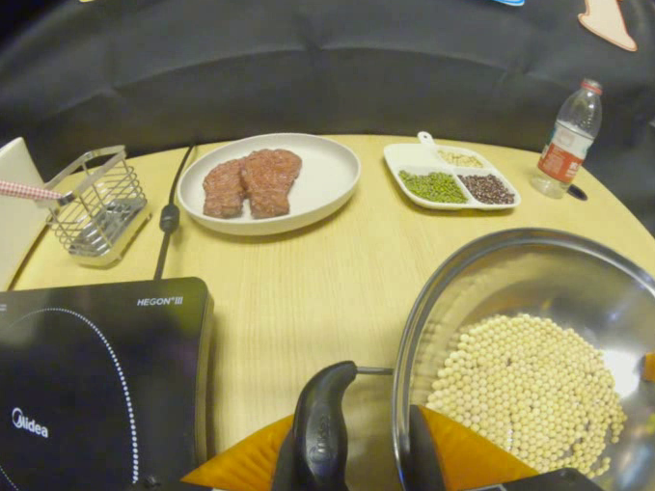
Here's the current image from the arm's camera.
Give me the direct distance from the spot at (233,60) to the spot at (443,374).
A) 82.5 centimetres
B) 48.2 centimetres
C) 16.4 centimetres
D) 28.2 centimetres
B
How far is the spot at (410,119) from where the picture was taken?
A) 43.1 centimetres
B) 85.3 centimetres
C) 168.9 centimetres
A
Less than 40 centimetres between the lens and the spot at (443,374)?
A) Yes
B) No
A
